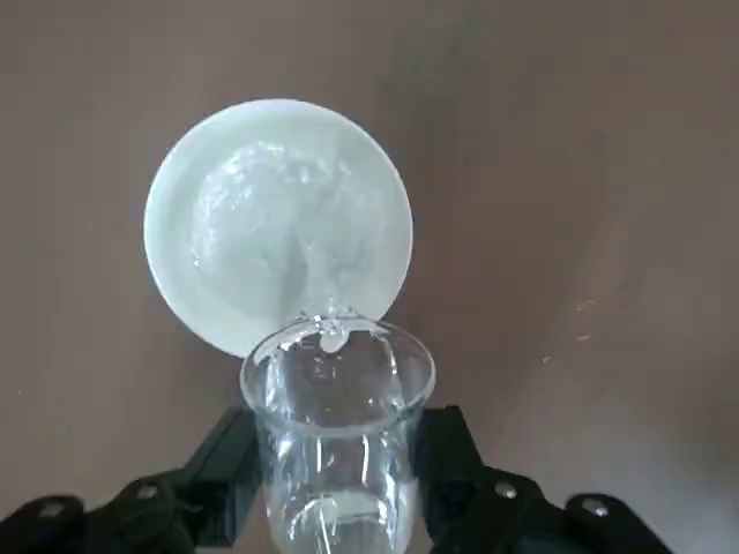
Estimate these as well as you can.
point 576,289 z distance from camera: 29.1 cm.
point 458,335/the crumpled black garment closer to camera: Can't see any crumpled black garment.
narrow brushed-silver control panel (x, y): Not in frame.
